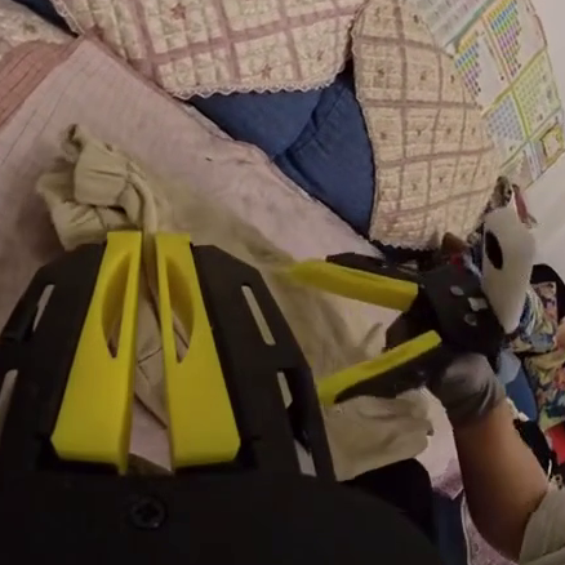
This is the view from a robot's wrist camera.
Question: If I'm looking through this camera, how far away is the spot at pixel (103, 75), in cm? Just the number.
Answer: 63.1

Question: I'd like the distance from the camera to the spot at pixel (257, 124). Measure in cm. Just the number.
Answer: 102.8

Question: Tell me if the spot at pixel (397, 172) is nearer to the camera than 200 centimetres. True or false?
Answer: true

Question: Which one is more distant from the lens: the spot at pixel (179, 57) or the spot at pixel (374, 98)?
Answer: spot at pixel (374, 98)

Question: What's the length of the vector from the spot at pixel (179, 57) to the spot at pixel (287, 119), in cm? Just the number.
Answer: 41.3

